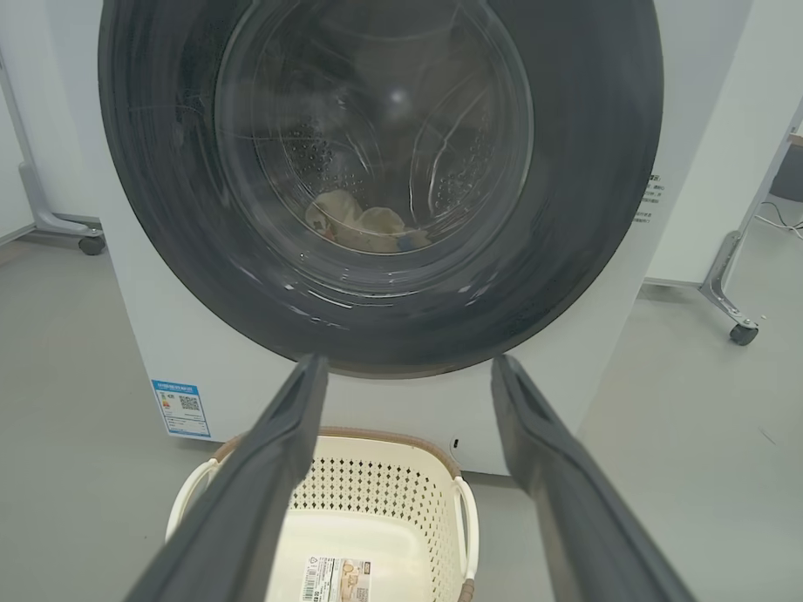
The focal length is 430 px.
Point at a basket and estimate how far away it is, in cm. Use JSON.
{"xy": [383, 512], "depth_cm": 57.5}
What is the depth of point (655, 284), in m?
1.318
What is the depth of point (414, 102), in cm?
42.5
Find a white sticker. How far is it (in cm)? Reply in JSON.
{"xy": [336, 576], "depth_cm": 51.6}
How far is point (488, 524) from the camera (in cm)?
60.0
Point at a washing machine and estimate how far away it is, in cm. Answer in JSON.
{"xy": [391, 184], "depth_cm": 48.1}
